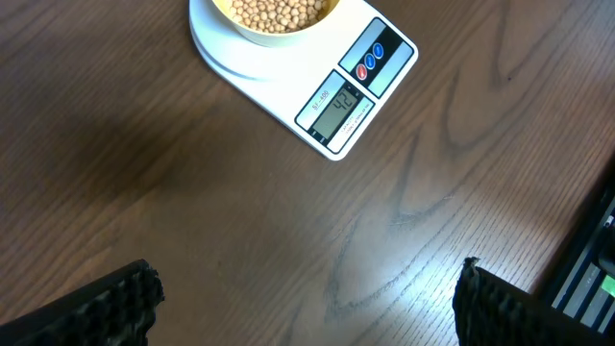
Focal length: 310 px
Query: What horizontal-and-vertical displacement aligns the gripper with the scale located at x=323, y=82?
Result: right: 1.3 cm / up: 1.7 cm
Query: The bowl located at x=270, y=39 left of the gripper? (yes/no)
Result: yes
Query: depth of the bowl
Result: 26.2 cm
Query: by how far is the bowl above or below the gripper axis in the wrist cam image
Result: up: 5.8 cm
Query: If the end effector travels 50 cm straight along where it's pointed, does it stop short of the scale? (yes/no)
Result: no
